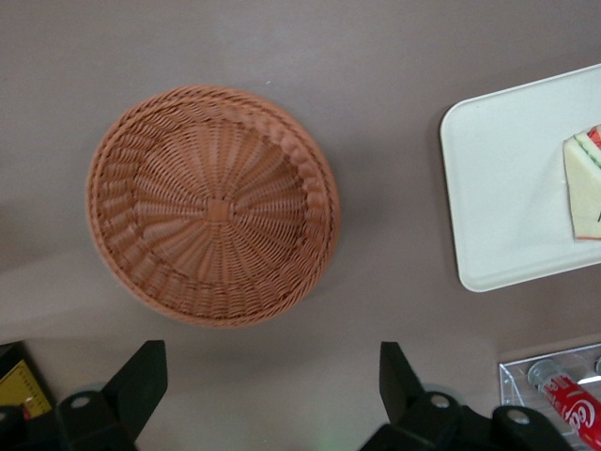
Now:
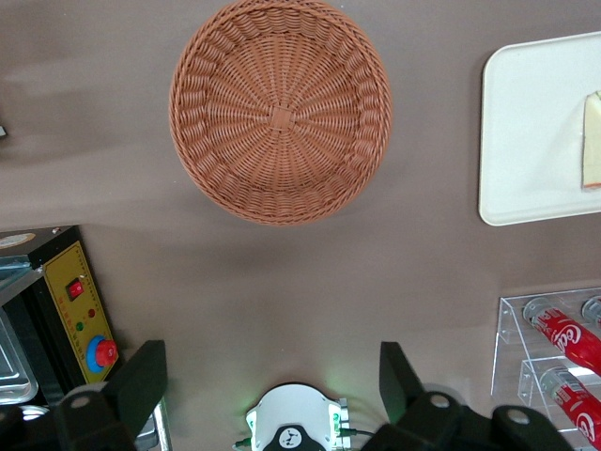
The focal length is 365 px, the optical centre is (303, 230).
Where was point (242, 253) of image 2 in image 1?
[203, 349]
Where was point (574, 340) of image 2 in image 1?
[587, 422]
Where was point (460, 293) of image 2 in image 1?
[453, 363]
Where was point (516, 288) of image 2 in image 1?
[515, 351]
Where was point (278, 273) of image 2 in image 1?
[246, 365]
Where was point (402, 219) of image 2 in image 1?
[374, 295]
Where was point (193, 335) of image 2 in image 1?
[166, 436]
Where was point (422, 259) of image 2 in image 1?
[403, 334]
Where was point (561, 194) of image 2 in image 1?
[551, 247]
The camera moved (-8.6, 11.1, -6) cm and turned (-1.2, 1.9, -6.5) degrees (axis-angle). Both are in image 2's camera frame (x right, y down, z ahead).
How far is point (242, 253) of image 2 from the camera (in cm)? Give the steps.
Same point in image 1: (203, 349)
Lens distortion: small
Corrected for the turn = (203, 349) rotated by (1.2, -1.9, 6.5) degrees = (178, 329)
Parallax in y = 329 − 253 = 76 px
Pixels from centre = 329 − 230 = 99 px
Depth = (focal length × move down − pixels from centre × move ahead) / parallax = (365 × 11.1 − 99 × (-6)) / 76 = (4051.5 − (-594)) / 76 = 4645.5 / 76 = 61.1 cm
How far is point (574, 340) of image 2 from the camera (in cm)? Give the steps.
Same point in image 1: (587, 422)
Lens distortion: small
Corrected for the turn = (587, 422) rotated by (1.2, -1.9, 6.5) degrees = (543, 437)
Parallax in y = 437 − 340 = 97 px
Pixels from centre = 437 − 230 = 207 px
Depth = (focal length × move down − pixels from centre × move ahead) / parallax = (365 × 11.1 − 207 × (-6)) / 97 = (4051.5 − (-1242)) / 97 = 5293.5 / 97 = 54.6 cm
